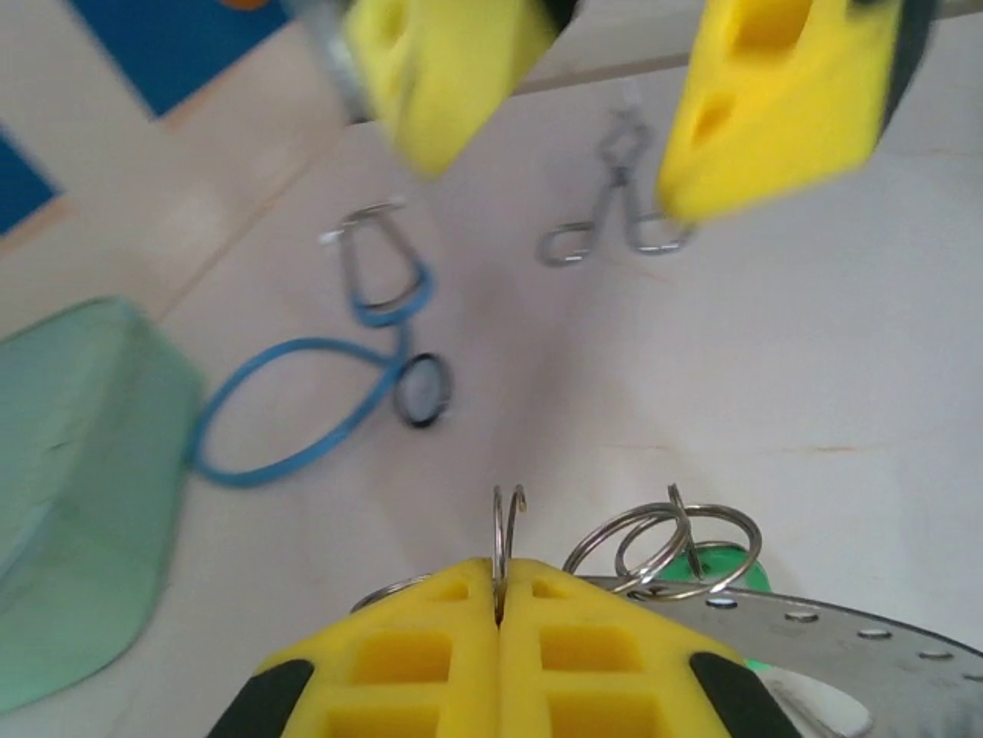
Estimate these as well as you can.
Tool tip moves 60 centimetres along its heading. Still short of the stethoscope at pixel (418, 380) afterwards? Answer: No.
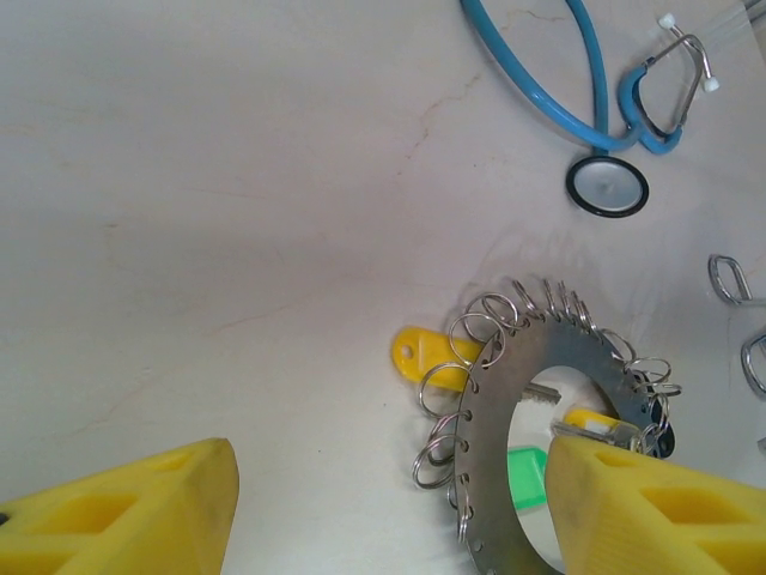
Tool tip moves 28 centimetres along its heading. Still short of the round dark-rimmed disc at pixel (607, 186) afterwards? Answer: No.
